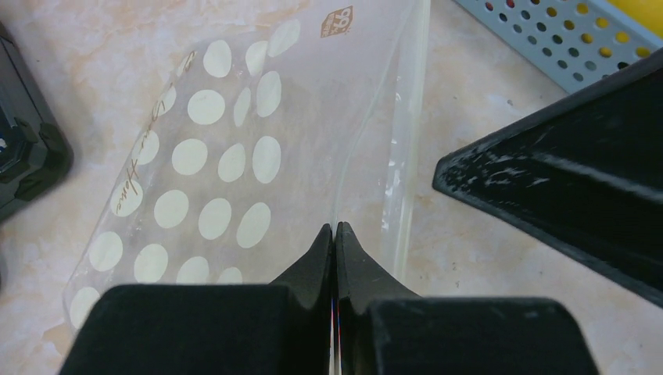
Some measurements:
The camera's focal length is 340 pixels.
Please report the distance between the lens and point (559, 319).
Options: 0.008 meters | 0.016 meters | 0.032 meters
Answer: 0.032 meters
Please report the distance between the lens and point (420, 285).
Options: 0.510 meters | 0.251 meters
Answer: 0.251 meters
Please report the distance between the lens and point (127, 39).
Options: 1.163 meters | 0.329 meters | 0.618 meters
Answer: 0.329 meters
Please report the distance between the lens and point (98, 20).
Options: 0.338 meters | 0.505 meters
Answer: 0.338 meters
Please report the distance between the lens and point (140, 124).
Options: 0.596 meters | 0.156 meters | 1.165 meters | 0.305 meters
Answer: 0.305 meters
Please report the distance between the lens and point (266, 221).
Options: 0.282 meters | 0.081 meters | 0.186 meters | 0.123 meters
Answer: 0.282 meters
